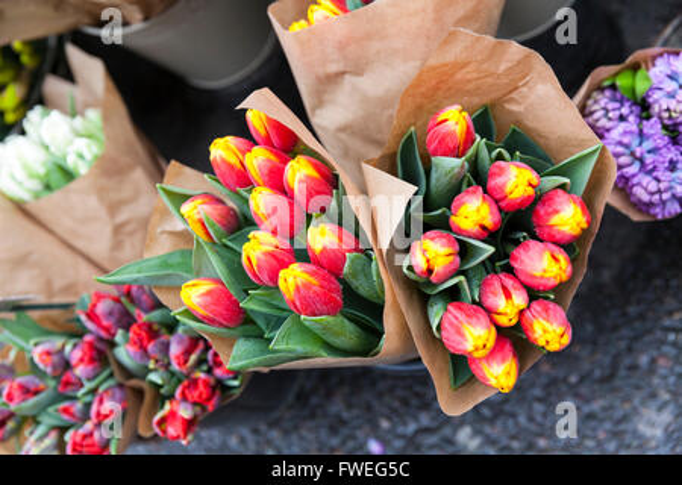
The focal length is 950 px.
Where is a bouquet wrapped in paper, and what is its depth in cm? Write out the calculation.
Location: (487, 214)
Edge pixels: (478, 402), (493, 38)
Span in pixels = sqrt((493 - 478)^2 + (402 - 38)^2) = 364 px
Actual span: about 29.7 cm
Distance = focal length * actual span / span in pixels = 950 * 29.7 / 364 = 77.5 cm
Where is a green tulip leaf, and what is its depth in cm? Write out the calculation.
Location: (153, 270)
Edge pixels: (96, 279), (191, 264)
Span in pixels = sqrt((191 - 96)^2 + (279 - 264)^2) = 96 px
Actual span: about 8.6 cm
Distance = focal length * actual span / span in pixels = 950 * 8.6 / 96 = 85.1 cm
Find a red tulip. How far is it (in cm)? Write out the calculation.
Location: (541, 264)
Edge pixels: (509, 256), (572, 273)
Span in pixels = sqrt((572 - 509)^2 + (273 - 256)^2) = 65 px
Actual span: about 5.0 cm
Distance = focal length * actual span / span in pixels = 950 * 5.0 / 65 = 73.1 cm
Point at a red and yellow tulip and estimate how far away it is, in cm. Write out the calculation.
Location: (311, 290)
Edge pixels: (279, 273), (341, 308)
Span in pixels = sqrt((341 - 279)^2 + (308 - 273)^2) = 71 px
Actual span: about 5.6 cm
Distance = focal length * actual span / span in pixels = 950 * 5.6 / 71 = 74.9 cm
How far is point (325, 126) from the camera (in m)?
0.894
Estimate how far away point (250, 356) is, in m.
0.802
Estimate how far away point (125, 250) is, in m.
1.048
